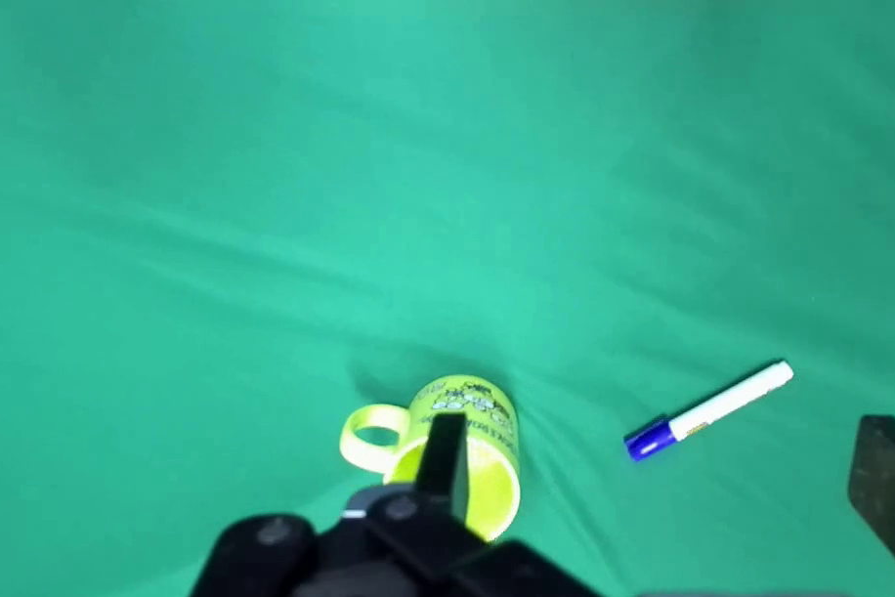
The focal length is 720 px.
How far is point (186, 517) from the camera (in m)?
0.572
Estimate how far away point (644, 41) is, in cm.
44.9
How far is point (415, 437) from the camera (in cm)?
46.5
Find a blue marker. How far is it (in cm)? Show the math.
Location: (676, 428)
Edge pixels: (627, 449), (792, 371)
Span in the image = sqrt((792 - 627)^2 + (449 - 371)^2) = 183 px
Physical span ≈ 13.3 cm
Depth = focal length * physical span / span in the image = 720 * 13.3 / 183 = 52.3 cm
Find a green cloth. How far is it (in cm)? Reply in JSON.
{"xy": [273, 206], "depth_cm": 48.4}
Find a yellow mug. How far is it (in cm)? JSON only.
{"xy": [454, 394], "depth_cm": 49.7}
